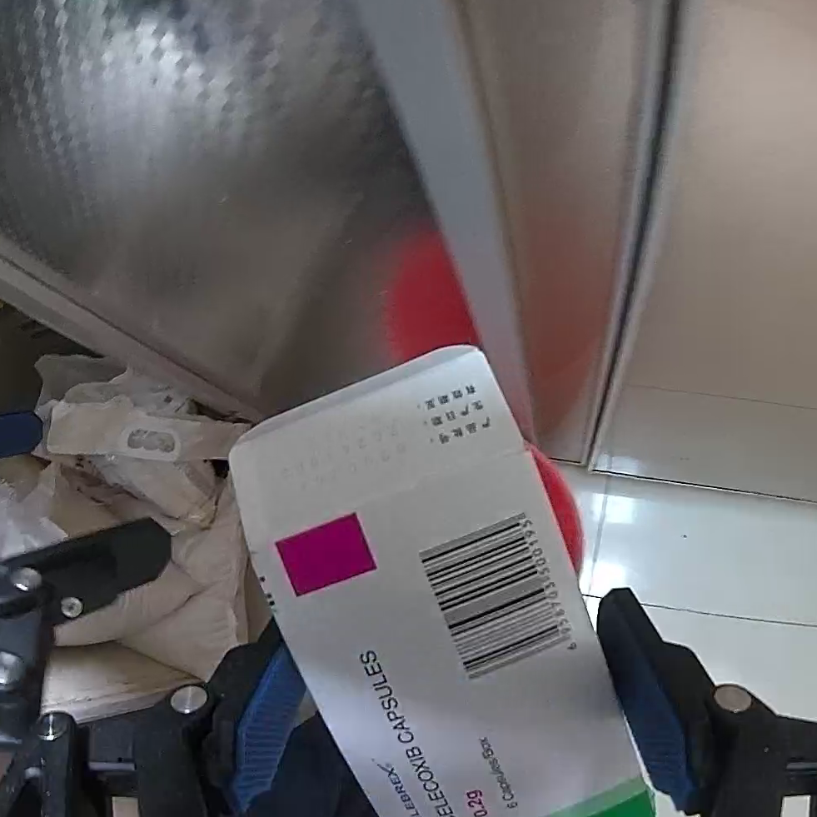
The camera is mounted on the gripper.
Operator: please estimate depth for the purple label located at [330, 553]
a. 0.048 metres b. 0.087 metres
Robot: b
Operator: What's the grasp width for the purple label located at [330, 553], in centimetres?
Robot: 1.1 centimetres
